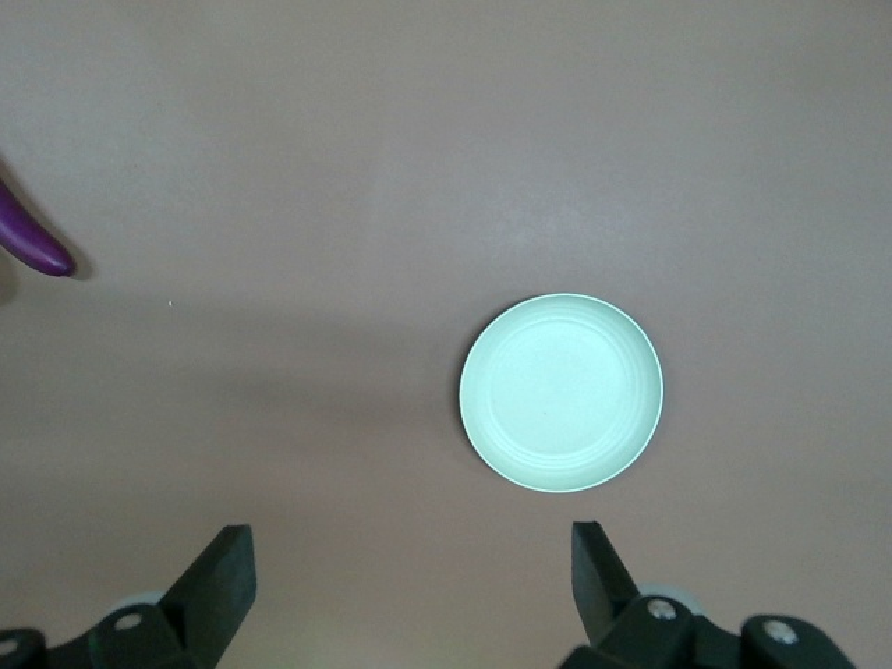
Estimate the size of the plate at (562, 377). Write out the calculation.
Physical size ≈ 22.6 cm
Edge pixels: (459, 393), (662, 393)
Size in the image = 662 - 459 = 203 px
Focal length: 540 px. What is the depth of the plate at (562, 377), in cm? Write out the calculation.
Depth = focal length × physical size / size in the image = 540 × 22.6 / 203 = 60.1 cm
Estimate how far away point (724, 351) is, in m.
0.603
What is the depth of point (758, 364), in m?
0.605
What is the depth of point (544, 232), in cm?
58.8
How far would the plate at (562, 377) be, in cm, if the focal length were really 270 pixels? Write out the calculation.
Depth = focal length × physical size / size in the image = 270 × 22.6 / 203 = 30.1 cm
